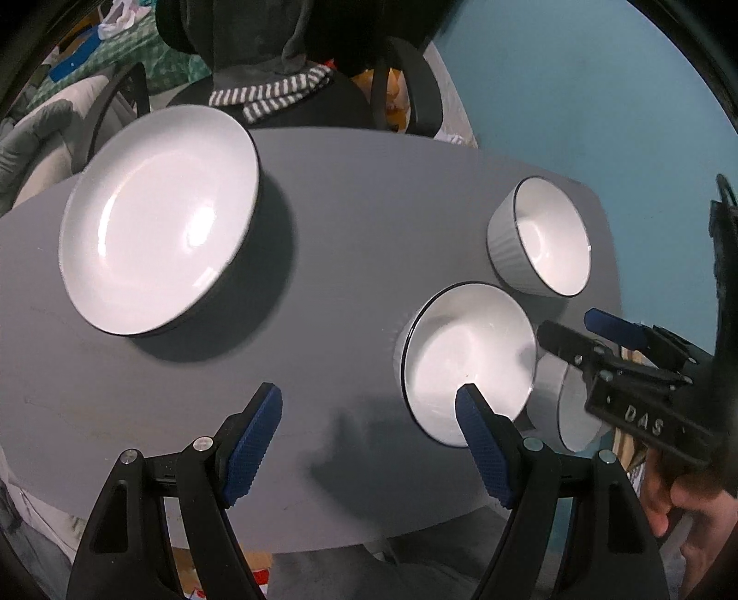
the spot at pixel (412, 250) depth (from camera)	0.224 metres
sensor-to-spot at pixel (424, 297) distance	0.223 metres
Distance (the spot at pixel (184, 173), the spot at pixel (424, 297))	0.216 metres
